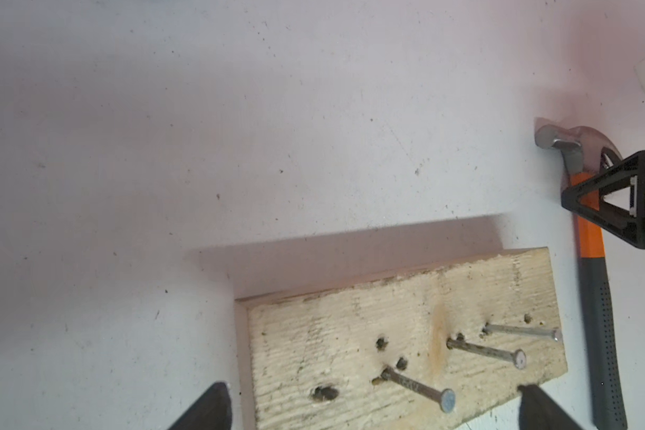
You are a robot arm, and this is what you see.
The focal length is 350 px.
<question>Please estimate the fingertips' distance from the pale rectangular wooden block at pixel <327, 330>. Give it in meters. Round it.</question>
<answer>The straight-line distance between the gripper tips and the pale rectangular wooden block at pixel <327, 330> is 0.07 m.</answer>
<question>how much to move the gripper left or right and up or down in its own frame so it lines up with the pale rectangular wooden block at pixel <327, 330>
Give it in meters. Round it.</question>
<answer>To line the gripper up with the pale rectangular wooden block at pixel <327, 330> in its own frame, it should move 0.02 m to the left and 0.03 m down.</answer>
